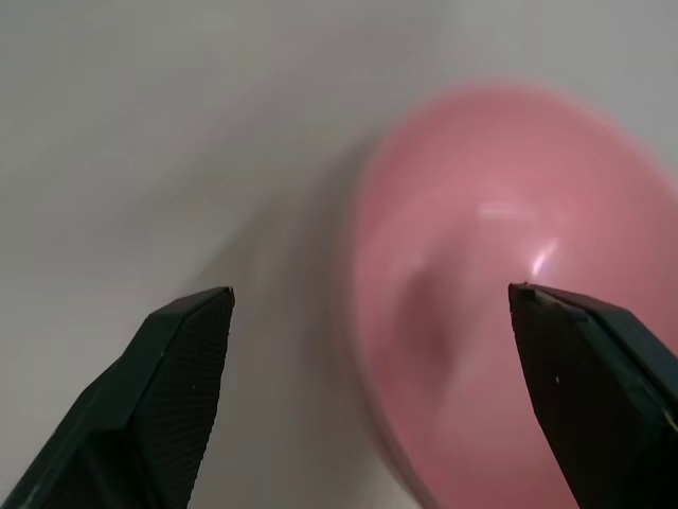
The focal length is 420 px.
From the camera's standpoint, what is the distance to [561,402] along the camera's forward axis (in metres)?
0.076

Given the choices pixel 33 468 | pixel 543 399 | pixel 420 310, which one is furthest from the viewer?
pixel 420 310

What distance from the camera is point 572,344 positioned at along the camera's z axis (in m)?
0.072

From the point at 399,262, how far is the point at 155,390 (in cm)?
9.5

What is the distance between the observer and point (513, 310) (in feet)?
0.332

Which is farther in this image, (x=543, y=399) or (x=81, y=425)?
(x=543, y=399)

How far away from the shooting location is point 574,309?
0.251 ft

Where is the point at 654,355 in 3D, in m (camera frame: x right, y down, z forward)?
(0.050, 0.016, 0.064)

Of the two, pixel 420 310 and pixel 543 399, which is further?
pixel 420 310

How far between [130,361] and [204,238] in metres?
0.082

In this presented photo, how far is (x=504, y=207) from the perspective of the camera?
0.488 feet

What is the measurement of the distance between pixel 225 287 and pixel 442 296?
0.075m

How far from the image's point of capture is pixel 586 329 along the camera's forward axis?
71 millimetres

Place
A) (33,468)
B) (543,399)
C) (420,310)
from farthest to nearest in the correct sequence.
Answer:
(420,310) → (543,399) → (33,468)

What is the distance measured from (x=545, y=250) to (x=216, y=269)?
11.8cm

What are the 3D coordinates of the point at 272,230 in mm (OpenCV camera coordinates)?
(-21, -8, 148)

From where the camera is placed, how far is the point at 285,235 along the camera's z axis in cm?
14.8

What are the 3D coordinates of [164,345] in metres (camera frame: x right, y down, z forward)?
(-0.027, 0.015, 0.067)

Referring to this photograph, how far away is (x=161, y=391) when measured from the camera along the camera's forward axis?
0.209ft

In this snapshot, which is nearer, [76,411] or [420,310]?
[76,411]

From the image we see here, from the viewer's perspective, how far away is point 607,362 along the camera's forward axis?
0.211ft

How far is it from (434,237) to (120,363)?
10.7 centimetres
